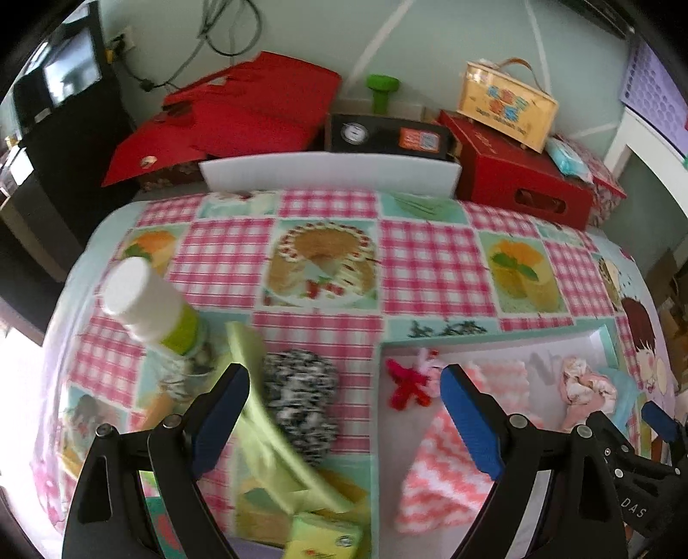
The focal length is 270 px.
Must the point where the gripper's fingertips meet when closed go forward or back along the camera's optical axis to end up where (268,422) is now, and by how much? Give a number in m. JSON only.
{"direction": "forward", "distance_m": 0.026}

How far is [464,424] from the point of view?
0.276 feet

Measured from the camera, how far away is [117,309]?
13.3 centimetres

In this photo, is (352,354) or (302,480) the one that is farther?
(352,354)

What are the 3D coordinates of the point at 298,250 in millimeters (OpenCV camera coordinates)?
(-48, -49, 281)

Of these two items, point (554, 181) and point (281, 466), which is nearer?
point (281, 466)

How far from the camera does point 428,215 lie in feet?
1.01

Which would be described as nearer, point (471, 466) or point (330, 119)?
point (471, 466)

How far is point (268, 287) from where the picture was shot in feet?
0.85

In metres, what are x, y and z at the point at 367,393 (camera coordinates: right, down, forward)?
(0.020, 0.079, 0.205)

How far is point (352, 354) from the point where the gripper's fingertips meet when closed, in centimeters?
9.5

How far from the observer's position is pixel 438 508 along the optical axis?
0.14 metres

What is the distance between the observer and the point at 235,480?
0.16 meters

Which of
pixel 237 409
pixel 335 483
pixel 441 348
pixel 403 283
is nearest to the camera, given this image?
pixel 237 409

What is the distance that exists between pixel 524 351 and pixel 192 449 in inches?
10.79

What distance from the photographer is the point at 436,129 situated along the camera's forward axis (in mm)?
310

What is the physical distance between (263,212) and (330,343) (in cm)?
18.9

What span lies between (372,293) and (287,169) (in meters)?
0.24

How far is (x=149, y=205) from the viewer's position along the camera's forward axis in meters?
0.33

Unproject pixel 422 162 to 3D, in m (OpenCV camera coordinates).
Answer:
(0.114, -0.191, 0.332)

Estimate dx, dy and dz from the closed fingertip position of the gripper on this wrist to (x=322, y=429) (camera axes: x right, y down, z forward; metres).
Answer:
(-0.014, 0.058, 0.037)

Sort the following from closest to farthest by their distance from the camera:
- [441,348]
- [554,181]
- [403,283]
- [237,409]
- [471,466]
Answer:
[237,409], [471,466], [441,348], [403,283], [554,181]

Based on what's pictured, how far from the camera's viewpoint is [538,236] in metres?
0.30

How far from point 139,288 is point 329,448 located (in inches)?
7.02

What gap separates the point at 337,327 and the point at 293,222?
0.468 feet

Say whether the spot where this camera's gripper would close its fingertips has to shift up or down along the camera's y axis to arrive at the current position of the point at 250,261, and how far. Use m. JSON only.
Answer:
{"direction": "up", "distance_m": 0.072}

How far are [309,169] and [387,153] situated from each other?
0.376 feet
